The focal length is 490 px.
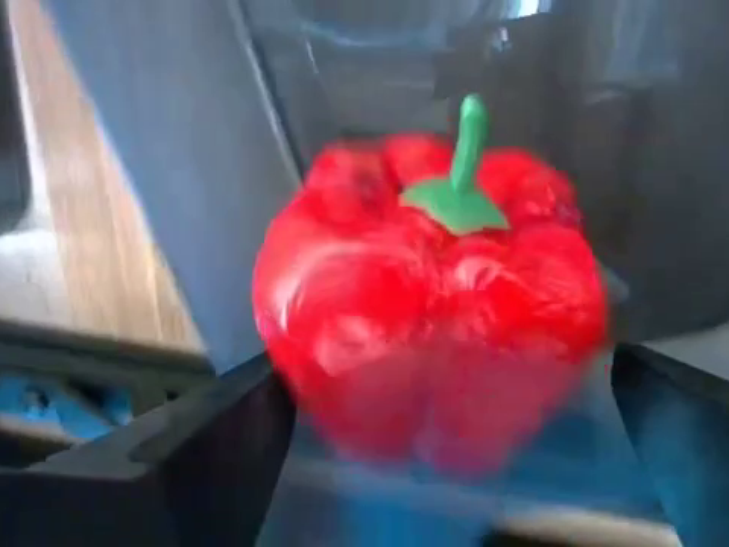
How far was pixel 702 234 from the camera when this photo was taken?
0.126 m

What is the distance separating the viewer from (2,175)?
16.8cm

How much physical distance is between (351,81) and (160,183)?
2.80 inches

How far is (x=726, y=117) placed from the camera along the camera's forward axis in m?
0.114

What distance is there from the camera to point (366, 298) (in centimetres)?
8.0

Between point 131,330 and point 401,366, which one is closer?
point 401,366

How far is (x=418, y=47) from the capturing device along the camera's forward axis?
129mm

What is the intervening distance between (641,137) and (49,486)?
136mm

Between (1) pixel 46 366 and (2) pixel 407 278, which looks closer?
(2) pixel 407 278

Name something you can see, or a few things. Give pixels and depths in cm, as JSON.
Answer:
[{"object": "bright red pepper", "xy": [432, 310], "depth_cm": 8.1}]

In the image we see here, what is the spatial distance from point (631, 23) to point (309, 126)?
8.8cm

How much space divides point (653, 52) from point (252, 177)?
115 mm

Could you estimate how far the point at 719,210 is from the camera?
0.123 m

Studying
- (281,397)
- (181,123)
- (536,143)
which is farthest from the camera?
(181,123)

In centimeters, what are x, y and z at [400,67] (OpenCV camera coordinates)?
(1.0, -5.5, 13.2)

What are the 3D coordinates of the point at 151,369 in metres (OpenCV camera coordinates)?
(-0.075, 0.034, 0.182)

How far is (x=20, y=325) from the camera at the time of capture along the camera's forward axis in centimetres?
19.9

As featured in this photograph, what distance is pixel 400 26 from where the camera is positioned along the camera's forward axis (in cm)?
12.8
